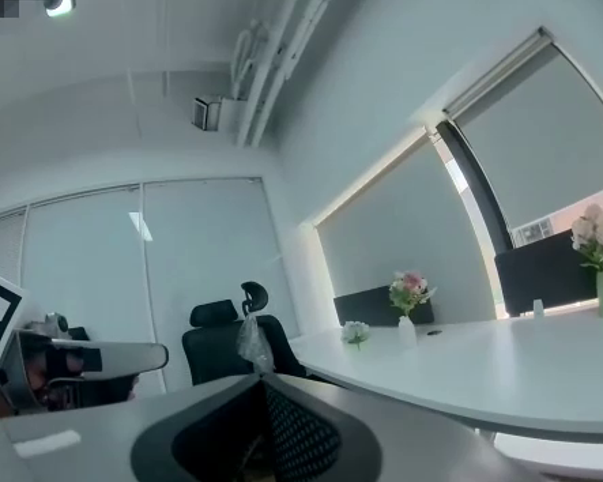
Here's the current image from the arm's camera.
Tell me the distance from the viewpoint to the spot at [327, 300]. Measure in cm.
Approximately 184.6cm.
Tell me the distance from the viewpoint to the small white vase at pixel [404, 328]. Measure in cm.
Approximately 74.1cm.
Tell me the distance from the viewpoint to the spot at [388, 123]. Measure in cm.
Approximately 108.8cm.
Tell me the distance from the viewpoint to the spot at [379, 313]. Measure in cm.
Approximately 120.2cm.
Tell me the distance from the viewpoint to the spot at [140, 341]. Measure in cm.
Approximately 106.1cm.
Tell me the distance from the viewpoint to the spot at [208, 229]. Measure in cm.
Approximately 162.8cm.
